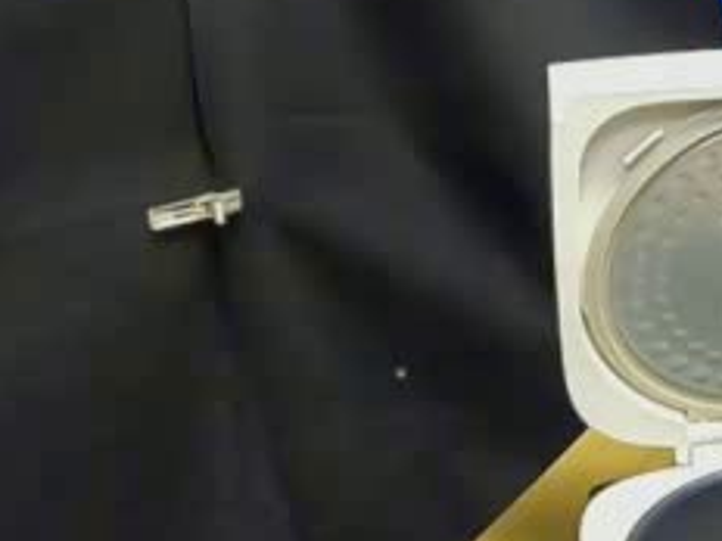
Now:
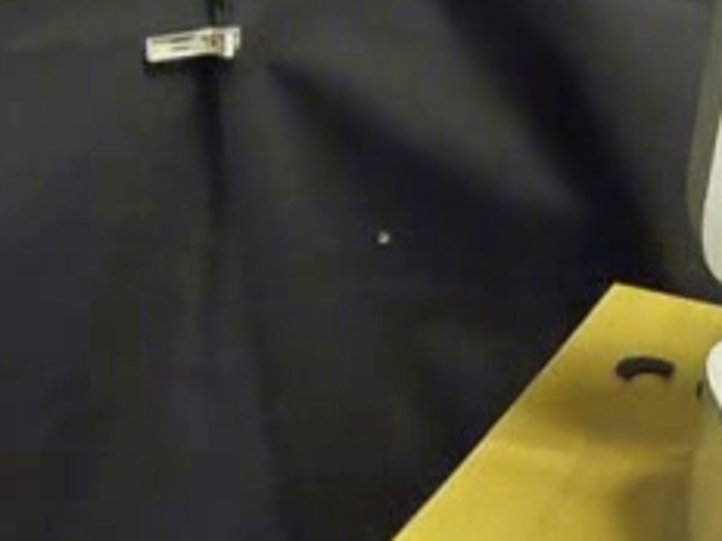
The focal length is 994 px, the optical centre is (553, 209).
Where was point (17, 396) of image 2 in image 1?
[57, 531]
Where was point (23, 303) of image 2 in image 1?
[55, 449]
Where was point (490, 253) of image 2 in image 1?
[498, 380]
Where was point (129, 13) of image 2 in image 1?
[130, 188]
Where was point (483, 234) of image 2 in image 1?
[491, 364]
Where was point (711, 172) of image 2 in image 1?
[562, 341]
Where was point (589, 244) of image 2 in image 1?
hidden
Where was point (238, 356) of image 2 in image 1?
[276, 485]
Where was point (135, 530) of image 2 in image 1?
out of view
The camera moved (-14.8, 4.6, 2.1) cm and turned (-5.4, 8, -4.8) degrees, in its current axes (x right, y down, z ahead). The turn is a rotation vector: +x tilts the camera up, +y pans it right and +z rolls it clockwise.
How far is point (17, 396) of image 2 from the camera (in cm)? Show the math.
Same point in image 1: (57, 531)
Lens distortion: too large to triangulate
Depth by eye: about 74.5 cm
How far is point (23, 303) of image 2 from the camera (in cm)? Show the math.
Same point in image 1: (55, 449)
Lens distortion: too large to triangulate
Depth by eye: about 74.2 cm
